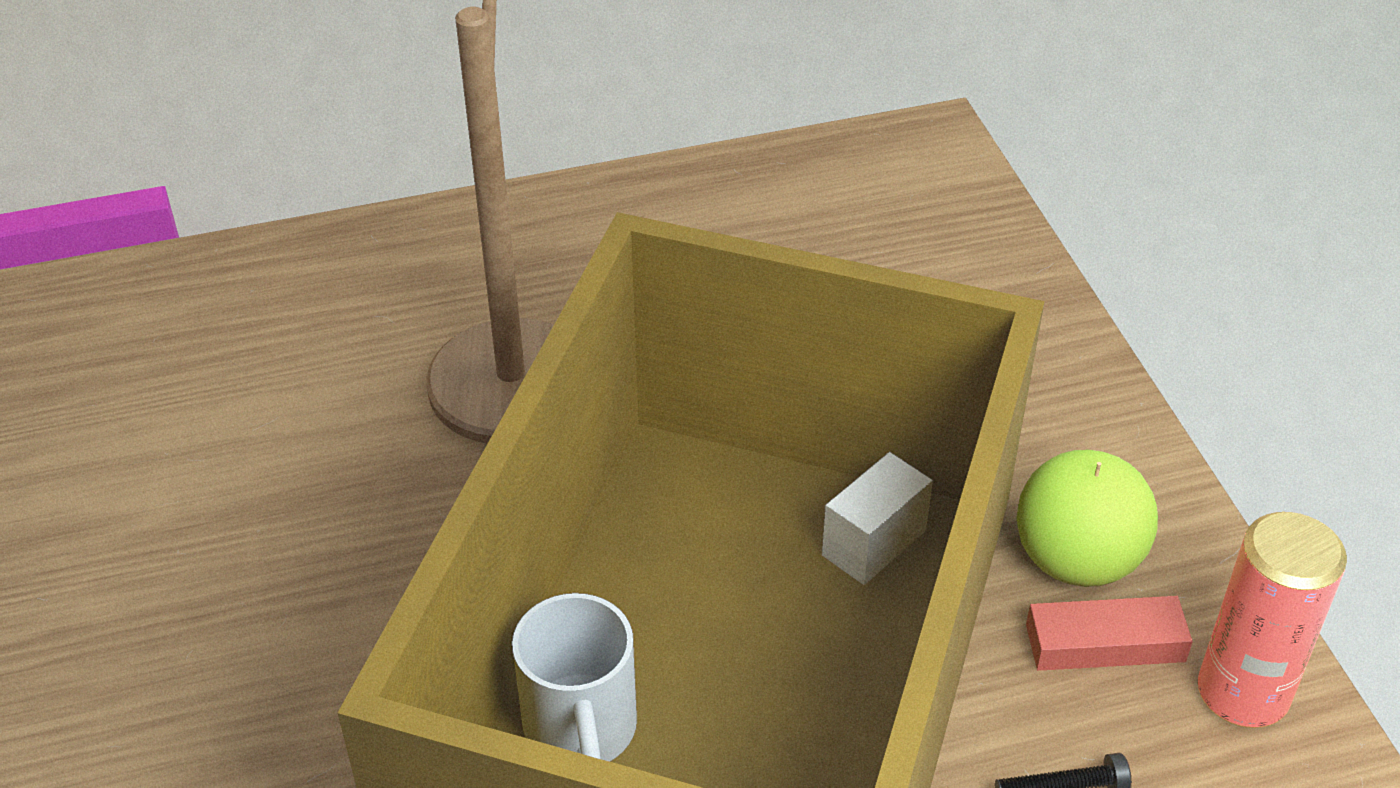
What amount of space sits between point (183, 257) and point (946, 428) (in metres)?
0.583

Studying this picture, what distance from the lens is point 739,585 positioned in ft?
3.585

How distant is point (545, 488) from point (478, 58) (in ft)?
0.810

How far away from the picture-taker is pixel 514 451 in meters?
0.949

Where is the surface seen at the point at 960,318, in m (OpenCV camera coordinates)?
(0.150, -0.044, 1.036)

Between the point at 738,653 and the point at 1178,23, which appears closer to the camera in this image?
the point at 738,653

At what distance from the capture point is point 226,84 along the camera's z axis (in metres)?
2.788

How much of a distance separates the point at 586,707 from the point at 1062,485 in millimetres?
314

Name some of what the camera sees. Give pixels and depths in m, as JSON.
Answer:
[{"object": "block", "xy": [876, 518], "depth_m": 1.067}, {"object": "can", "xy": [1270, 618], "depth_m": 0.951}]

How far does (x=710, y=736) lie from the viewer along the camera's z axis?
40.01 inches

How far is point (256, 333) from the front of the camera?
1255mm

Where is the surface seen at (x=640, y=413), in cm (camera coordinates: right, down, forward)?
(-3.9, 1.3, 118.0)

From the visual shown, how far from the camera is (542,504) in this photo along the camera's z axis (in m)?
1.019

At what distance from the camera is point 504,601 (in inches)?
38.99

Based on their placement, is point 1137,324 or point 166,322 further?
point 1137,324

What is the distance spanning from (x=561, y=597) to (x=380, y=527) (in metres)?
0.189

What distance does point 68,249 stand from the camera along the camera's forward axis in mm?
2169

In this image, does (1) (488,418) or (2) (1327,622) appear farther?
(2) (1327,622)
